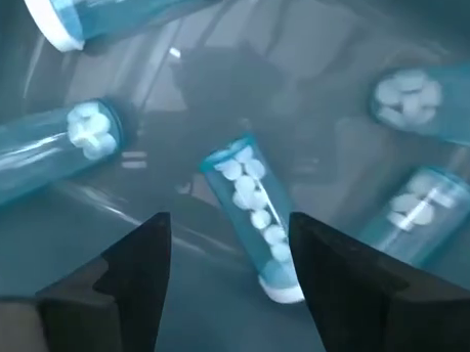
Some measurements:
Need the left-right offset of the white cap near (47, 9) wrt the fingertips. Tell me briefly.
My estimate is 2.2 inches to the left.
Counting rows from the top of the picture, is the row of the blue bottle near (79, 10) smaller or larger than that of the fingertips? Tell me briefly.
The row number is smaller for the blue bottle near (79, 10).
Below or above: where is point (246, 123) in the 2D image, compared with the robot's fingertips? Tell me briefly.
Point (246, 123) appears above the robot's fingertips in the 2D image.
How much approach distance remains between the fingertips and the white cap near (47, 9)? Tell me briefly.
Around 0.4 inches to go.
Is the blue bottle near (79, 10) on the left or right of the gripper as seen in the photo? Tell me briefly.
Left!
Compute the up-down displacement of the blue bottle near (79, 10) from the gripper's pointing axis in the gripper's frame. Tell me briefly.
Jog 2.6 inches up.
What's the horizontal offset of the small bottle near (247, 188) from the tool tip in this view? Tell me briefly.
It comes to 0.3 inches to the right.
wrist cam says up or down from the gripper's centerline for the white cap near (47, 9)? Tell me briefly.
The answer is up.
